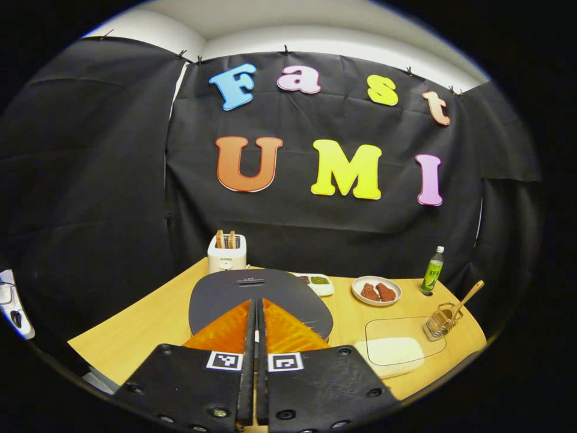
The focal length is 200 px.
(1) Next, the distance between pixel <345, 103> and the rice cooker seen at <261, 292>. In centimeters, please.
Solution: ~98.4 cm
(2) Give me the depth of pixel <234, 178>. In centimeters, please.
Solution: ~85.3 cm
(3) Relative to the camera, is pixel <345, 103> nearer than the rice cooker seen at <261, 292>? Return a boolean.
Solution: false
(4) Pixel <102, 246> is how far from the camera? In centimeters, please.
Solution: ~50.8 cm
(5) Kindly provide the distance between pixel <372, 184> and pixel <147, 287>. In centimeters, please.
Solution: ~128.5 cm
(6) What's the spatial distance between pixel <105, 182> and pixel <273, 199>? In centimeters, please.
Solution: ~76.9 cm
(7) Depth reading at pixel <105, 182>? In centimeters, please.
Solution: ~49.8 cm
